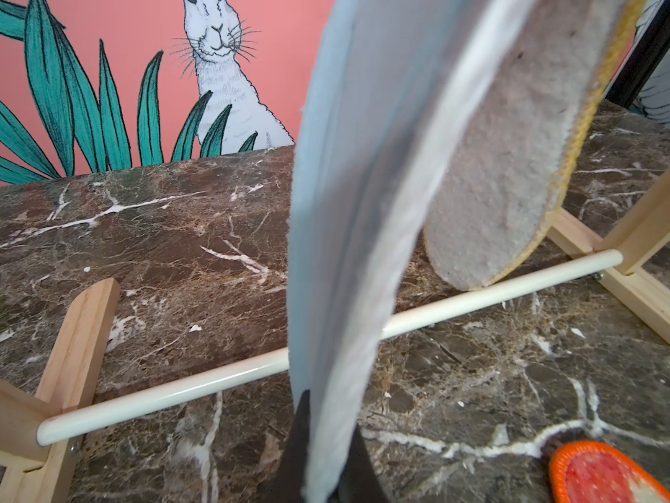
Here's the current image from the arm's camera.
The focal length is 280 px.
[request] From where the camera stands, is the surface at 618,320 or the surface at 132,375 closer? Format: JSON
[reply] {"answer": "surface at 132,375"}
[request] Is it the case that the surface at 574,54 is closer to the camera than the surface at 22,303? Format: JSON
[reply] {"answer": true}
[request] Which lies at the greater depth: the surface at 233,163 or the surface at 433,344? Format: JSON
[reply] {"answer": "surface at 233,163"}
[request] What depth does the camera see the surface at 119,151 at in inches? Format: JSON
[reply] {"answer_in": 15.1}
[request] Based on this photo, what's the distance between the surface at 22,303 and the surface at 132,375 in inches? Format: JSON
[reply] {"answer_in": 5.5}
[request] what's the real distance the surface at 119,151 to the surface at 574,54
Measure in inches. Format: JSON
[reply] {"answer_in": 19.1}
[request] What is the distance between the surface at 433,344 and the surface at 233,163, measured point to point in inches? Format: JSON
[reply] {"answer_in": 12.4}
